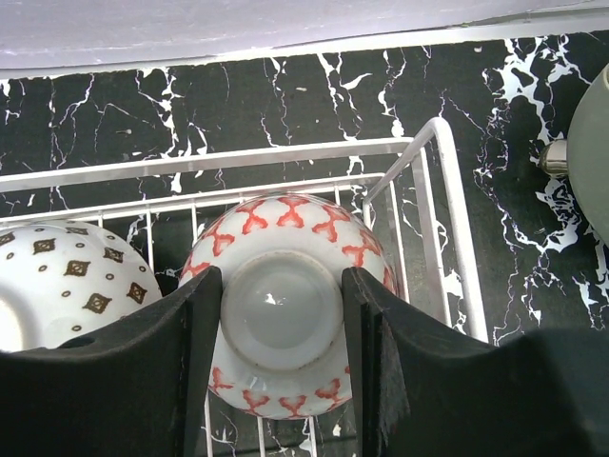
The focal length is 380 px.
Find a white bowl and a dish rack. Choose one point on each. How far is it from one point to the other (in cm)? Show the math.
White bowl: at (282, 249), depth: about 13.8 cm
Dish rack: at (411, 152), depth: about 14.7 cm
Gap in the image plane: about 6.3 cm
Depth gap = 14.7 - 13.8 = 0.9 cm
Straight-line distance = sqrt(gap in the image plane^2 + depth gap^2) = sqrt(6.3^2 + 0.9^2) = 6.4 cm
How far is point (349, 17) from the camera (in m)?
0.263
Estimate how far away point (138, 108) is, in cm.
26.2
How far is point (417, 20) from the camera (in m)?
0.268
